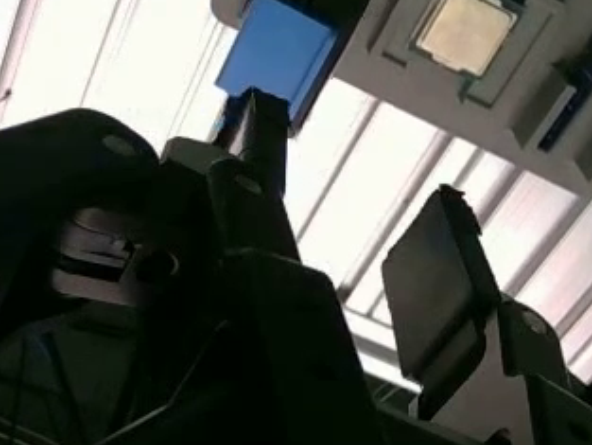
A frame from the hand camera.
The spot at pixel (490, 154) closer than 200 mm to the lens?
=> no
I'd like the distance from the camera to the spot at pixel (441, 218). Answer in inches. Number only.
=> 5.8
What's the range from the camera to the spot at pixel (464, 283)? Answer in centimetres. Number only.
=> 12.9
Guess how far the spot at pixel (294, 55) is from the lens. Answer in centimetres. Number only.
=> 18.1
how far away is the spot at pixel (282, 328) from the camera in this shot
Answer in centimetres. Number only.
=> 8.2
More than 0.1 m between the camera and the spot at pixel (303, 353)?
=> no
